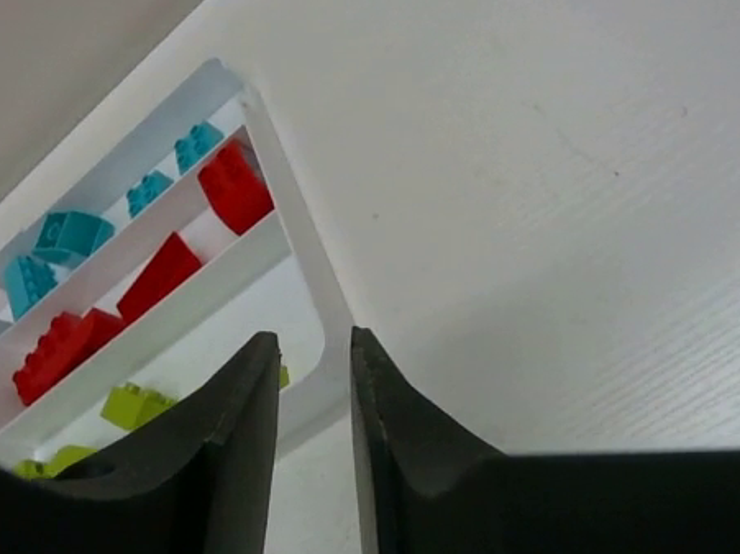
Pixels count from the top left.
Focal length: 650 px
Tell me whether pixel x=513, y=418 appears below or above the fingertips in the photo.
Pixel x=513, y=418 appears below the fingertips in the photo.
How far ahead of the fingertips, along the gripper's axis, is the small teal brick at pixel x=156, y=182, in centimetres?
About 25.1 centimetres along the axis.
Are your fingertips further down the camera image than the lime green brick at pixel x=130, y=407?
No.
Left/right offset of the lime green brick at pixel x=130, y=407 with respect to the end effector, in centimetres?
10.8 centimetres left.
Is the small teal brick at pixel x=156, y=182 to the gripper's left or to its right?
Left!
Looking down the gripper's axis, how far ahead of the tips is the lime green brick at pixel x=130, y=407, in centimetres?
I'd say 8.7 centimetres.
